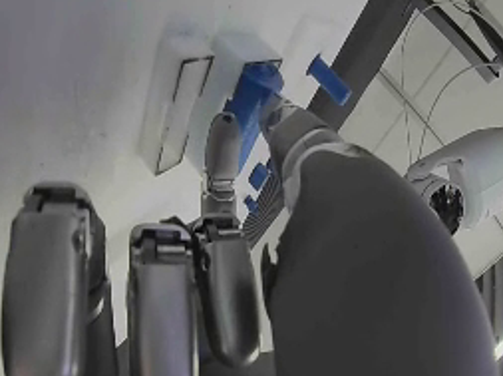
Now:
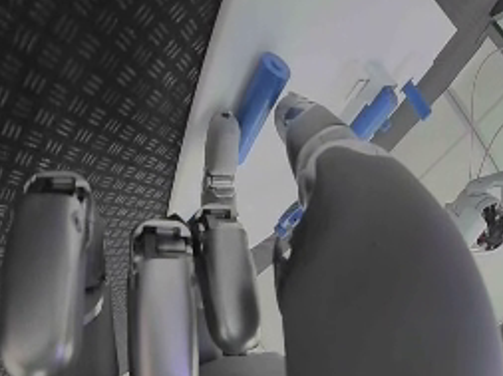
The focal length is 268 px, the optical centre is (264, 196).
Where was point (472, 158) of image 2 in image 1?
[410, 137]
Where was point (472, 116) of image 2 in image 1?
[407, 93]
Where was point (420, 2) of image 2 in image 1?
out of view
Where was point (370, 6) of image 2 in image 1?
out of view
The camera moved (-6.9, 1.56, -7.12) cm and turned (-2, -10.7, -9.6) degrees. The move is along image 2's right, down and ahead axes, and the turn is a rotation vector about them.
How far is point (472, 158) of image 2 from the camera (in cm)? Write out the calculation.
Match in image 1: (410, 137)
Lens distortion: too large to triangulate
Depth by eye ~ 127.4 cm
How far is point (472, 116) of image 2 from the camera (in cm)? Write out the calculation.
Match in image 1: (407, 93)
Lens distortion: too large to triangulate
Depth by eye ~ 119.0 cm
